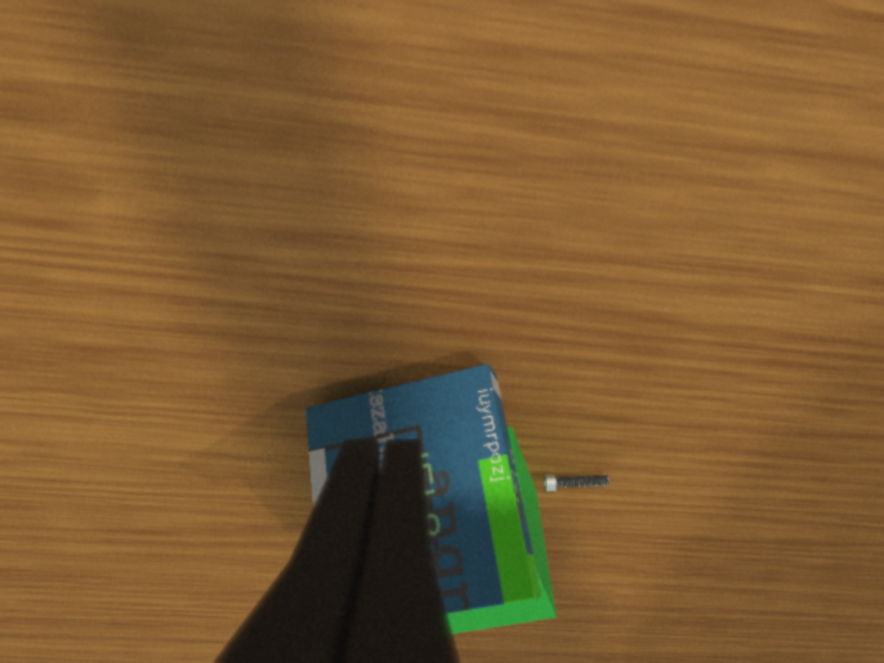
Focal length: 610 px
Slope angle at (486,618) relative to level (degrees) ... 0
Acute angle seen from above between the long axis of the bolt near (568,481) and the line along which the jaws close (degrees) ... 3
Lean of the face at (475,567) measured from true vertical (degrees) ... 28
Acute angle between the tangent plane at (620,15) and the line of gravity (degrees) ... 90
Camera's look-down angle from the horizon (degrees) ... 50
